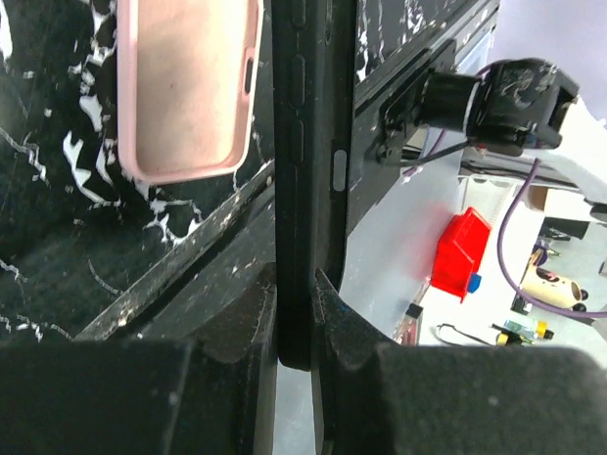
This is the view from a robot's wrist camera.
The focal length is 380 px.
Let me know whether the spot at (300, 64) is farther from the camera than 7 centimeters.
yes
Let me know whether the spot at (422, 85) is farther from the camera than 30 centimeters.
yes
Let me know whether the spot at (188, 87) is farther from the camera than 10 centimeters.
yes
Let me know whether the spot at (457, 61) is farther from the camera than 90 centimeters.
no
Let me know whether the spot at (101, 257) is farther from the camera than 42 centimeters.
no
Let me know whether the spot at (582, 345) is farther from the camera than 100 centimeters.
yes
